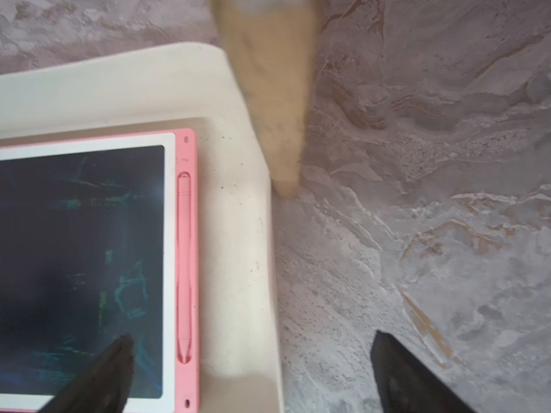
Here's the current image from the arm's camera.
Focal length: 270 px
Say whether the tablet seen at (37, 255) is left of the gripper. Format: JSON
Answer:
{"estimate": true}
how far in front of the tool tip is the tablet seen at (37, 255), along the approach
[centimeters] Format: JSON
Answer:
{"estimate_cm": 11.0}
